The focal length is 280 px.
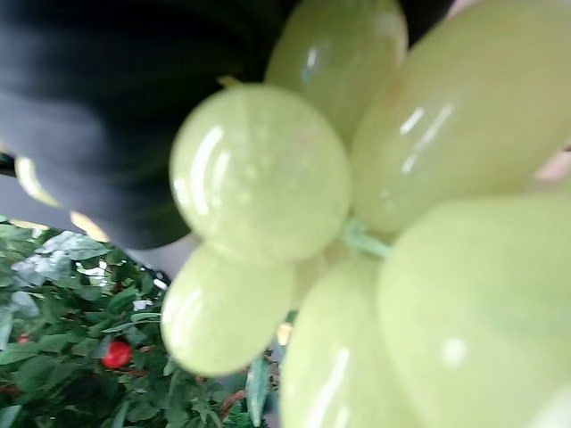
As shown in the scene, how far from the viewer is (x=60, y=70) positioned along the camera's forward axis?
0.045 metres

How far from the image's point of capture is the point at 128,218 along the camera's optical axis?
7.4 cm

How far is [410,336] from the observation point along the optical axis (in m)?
0.049

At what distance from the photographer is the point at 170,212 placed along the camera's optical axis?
75mm

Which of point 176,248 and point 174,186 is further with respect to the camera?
point 176,248

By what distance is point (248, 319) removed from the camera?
71 mm

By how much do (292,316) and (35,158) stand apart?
0.240 feet

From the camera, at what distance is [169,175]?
0.214ft

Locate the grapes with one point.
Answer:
(357, 222)

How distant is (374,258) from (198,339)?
0.149 feet

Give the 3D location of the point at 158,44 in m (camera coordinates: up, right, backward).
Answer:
(0.030, -0.019, -0.046)

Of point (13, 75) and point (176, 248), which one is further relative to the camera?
point (176, 248)

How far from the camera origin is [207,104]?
0.055 metres

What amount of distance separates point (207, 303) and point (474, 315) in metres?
0.052

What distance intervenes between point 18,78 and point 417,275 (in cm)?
7.5

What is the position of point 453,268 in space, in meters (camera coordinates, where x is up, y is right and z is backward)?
(-0.007, 0.030, -0.046)

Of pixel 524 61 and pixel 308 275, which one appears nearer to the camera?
pixel 524 61

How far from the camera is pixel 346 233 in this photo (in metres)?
0.063
